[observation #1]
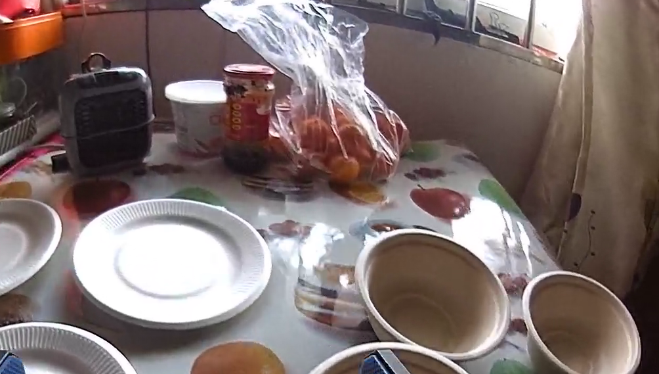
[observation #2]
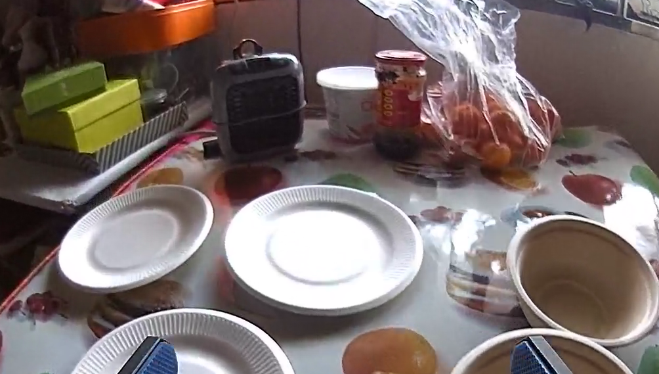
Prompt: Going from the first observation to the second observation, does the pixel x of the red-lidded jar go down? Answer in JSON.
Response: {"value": "no"}

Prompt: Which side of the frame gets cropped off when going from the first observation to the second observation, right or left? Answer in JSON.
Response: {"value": "right"}

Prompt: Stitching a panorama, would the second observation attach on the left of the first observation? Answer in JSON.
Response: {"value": "yes"}

